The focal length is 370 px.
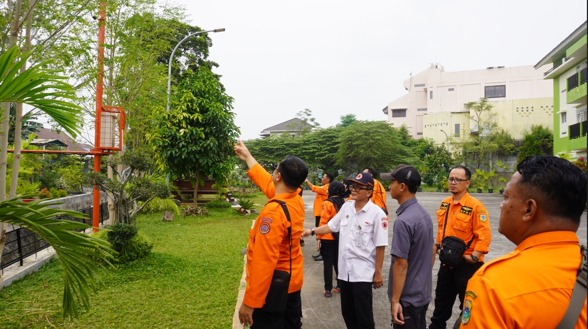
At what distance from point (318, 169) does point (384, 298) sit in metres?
33.7

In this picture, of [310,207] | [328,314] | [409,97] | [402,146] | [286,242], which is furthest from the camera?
[409,97]

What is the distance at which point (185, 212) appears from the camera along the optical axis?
42.2 feet

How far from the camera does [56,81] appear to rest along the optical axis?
2.79 meters

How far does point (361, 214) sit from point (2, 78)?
3160 mm

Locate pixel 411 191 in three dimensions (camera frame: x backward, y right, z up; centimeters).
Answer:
(-318, 102, -23)

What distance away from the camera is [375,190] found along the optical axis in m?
6.52

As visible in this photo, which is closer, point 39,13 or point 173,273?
point 39,13

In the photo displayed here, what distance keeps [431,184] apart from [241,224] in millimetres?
29375

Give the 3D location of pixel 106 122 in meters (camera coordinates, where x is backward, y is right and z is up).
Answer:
(-6.50, -3.34, 0.74)

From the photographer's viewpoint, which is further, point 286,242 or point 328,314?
point 328,314

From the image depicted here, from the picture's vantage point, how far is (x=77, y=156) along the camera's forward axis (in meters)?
24.0

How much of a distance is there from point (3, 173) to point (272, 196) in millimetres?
2636

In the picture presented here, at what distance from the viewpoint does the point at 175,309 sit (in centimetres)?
457

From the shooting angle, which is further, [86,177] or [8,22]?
[86,177]

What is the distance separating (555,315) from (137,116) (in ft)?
40.5

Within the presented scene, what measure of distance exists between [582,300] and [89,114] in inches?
389

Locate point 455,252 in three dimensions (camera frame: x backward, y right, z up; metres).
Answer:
(-3.76, 1.66, -0.90)

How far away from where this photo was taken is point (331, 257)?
18.1 feet

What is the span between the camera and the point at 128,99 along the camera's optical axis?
9.79 meters

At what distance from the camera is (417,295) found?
293cm

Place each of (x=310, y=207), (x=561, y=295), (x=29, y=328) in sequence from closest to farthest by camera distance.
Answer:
(x=561, y=295) → (x=29, y=328) → (x=310, y=207)

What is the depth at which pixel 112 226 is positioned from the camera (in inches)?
253
